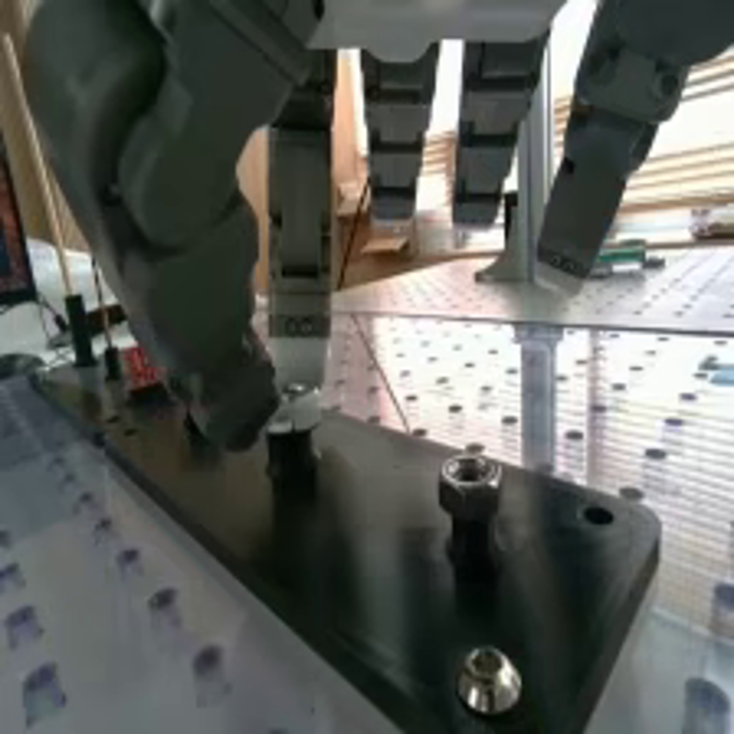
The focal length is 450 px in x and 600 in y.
Input: Quick sanity check: the nut at x=299, y=407 more than 7 in out from the camera?
Output: No
Input: From the camera, how far is point x=240, y=486?
Output: Point x=240, y=486 lies at roughly 5.5 in from the camera.
Input: Which one's nearer, point x=398, y=440 or point x=129, y=57?
Output: Between point x=398, y=440 and point x=129, y=57, the one that comes first in depth is point x=129, y=57.
Input: How far away from the viewer does point x=394, y=326 sit?
Output: Point x=394, y=326 is at a depth of 14.2 in.
Input: Measure the straight-line distance from the nut at x=299, y=407 to point x=240, y=486.
Output: A string stretched from the nut at x=299, y=407 to point x=240, y=486 would measure 1.0 in.
Input: How far away from the viewer does point x=270, y=542 sit?
Output: The image puts point x=270, y=542 at a depth of 4.4 in.
Input: Estimate the true distance between point x=394, y=326 and point x=444, y=696.
Output: Going straight from point x=394, y=326 to point x=444, y=696 covers 11.7 in.
Input: Work out how far point x=532, y=378 is from the camera's viewpoint.
Output: The estimated depth of point x=532, y=378 from the camera is 8.4 in.
